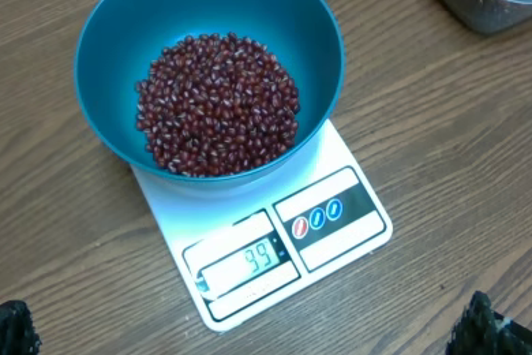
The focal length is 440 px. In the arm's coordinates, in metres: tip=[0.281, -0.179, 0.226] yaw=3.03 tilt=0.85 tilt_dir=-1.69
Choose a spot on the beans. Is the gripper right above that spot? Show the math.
Beans: at (218, 101)
Spot straight below the gripper: (249, 345)
Gap right in the image: about -0.023 m
Gap up in the image: about 0.162 m
Image right, in the arm's axes = (cos(yaw), sin(yaw)) = (cos(3.03), sin(3.03)) = (-0.994, 0.111)
Image up, in the arm's axes = (-sin(yaw), cos(yaw)) = (-0.111, -0.994)
Move = gap right * image right + gap up * image up = -0.023 * (-0.994, 0.111) + 0.162 * (-0.111, -0.994) = (0.005, -0.164) m
Target = tip + move = (0.281, -0.179) + (0.005, -0.164) = (0.286, -0.343) m
Length of the move = sqrt(0.005^2 + (-0.164)^2) = 0.164 m
Lined up (within 0.02 m)? 0.164 >= 0.02, so no
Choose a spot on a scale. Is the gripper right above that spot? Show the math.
Scale: at (326, 219)
Spot straight below the gripper: (249, 345)
Gap right in the image: about 0.057 m
Gap up in the image: about 0.086 m
Image right, in the arm's axes = (cos(yaw), sin(yaw)) = (cos(3.03), sin(3.03)) = (-0.994, 0.111)
Image up, in the arm's axes = (-sin(yaw), cos(yaw)) = (-0.111, -0.994)
Move = gap right * image right + gap up * image up = 0.057 * (-0.994, 0.111) + 0.086 * (-0.111, -0.994) = (-0.066, -0.079) m
Target = tip + move = (0.281, -0.179) + (-0.066, -0.079) = (0.215, -0.258) m
Length of the move = sqrt((-0.066)^2 + (-0.079)^2) = 0.103 m
Lined up (within 0.02 m)? 0.103 >= 0.02, so no
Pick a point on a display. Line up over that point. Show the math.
Display: at (251, 258)
Spot straight below the gripper: (249, 345)
Gap right in the image: about 0.002 m
Gap up in the image: about 0.058 m
Image right, in the arm's axes = (cos(yaw), sin(yaw)) = (cos(3.03), sin(3.03)) = (-0.994, 0.111)
Image up, in the arm's axes = (-sin(yaw), cos(yaw)) = (-0.111, -0.994)
Move = gap right * image right + gap up * image up = 0.002 * (-0.994, 0.111) + 0.058 * (-0.111, -0.994) = (-0.008, -0.057) m
Target = tip + move = (0.281, -0.179) + (-0.008, -0.057) = (0.273, -0.236) m
Length of the move = sqrt((-0.008)^2 + (-0.057)^2) = 0.058 m
Already lined up (within 0.02 m)? 0.058 >= 0.02, so no
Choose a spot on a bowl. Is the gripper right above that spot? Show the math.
Bowl: at (109, 47)
Spot straight below the gripper: (249, 345)
Gap right in the image: about -0.098 m
Gap up in the image: about 0.190 m
Image right, in the arm's axes = (cos(yaw), sin(yaw)) = (cos(3.03), sin(3.03)) = (-0.994, 0.111)
Image up, in the arm's axes = (-sin(yaw), cos(yaw)) = (-0.111, -0.994)
Move = gap right * image right + gap up * image up = -0.098 * (-0.994, 0.111) + 0.190 * (-0.111, -0.994) = (0.076, -0.200) m
Target = tip + move = (0.281, -0.179) + (0.076, -0.200) = (0.357, -0.379) m
Length of the move = sqrt(0.076^2 + (-0.200)^2) = 0.214 m
Lined up (within 0.02 m)? 0.214 >= 0.02, so no
